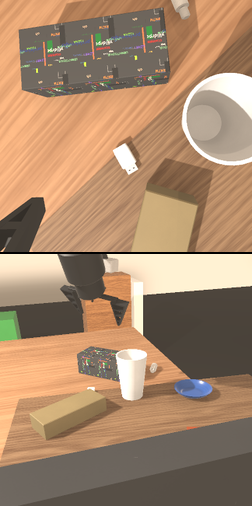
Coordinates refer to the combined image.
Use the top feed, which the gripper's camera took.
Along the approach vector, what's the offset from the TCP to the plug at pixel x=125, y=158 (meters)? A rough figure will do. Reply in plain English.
The remaining forward travel before the fingers are even with the plug at pixel x=125, y=158 is 0.17 m.
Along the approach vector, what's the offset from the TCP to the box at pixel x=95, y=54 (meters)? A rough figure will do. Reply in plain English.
The remaining forward travel before the fingers are even with the box at pixel x=95, y=54 is 0.18 m.
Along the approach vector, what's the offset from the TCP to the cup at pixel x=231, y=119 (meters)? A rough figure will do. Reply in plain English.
The remaining forward travel before the fingers are even with the cup at pixel x=231, y=119 is 0.15 m.
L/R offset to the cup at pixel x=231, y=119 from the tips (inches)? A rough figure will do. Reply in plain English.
Centering the tool tip on the cup at pixel x=231, y=119 calls for a sideways translation of 4 in right.
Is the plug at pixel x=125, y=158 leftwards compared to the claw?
Yes.
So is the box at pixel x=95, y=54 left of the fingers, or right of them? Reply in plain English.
Aligning the TCP with the box at pixel x=95, y=54 requires a shift to the left.
